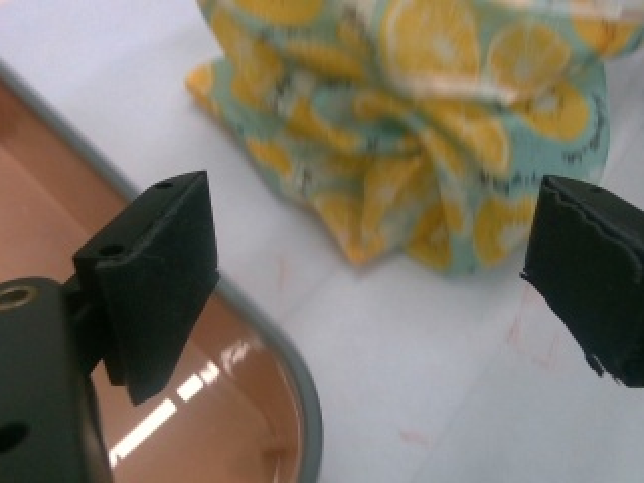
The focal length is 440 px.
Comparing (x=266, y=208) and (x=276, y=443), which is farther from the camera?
(x=266, y=208)

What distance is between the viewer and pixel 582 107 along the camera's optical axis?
0.215 meters

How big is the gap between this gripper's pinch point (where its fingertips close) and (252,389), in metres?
0.103

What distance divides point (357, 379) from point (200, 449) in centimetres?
7.4

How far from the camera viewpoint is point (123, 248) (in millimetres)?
77

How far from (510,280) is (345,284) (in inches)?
3.76

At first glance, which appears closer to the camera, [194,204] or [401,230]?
[194,204]

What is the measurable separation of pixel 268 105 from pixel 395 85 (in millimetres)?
86

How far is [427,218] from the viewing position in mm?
234

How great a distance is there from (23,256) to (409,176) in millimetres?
193

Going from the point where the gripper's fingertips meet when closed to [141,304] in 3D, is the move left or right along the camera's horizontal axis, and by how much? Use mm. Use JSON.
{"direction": "left", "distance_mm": 42}

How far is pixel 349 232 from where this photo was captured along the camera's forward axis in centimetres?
23.9

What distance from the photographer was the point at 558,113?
21.2 centimetres

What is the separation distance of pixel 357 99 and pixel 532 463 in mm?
192

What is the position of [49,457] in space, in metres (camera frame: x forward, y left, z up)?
(0.047, 0.029, -0.023)

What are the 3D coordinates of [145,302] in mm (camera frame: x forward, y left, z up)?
(79, 31, -11)

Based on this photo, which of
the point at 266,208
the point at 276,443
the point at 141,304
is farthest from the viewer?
the point at 266,208

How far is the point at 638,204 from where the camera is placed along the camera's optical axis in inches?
10.98

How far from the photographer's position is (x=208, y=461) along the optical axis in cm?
18.1

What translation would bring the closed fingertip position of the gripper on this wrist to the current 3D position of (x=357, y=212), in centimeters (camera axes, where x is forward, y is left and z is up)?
(13.5, -0.9, 1.2)

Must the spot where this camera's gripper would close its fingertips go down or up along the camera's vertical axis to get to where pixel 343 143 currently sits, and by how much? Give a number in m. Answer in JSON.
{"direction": "up", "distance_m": 0.047}

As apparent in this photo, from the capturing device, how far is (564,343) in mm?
227

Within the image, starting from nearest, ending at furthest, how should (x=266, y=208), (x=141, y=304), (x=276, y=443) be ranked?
(x=141, y=304)
(x=276, y=443)
(x=266, y=208)

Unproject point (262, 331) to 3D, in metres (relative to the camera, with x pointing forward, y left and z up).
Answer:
(0.121, 0.016, -0.025)

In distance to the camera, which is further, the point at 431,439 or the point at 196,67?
the point at 196,67

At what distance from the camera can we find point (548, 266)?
0.313 ft

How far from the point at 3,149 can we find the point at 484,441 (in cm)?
28.6
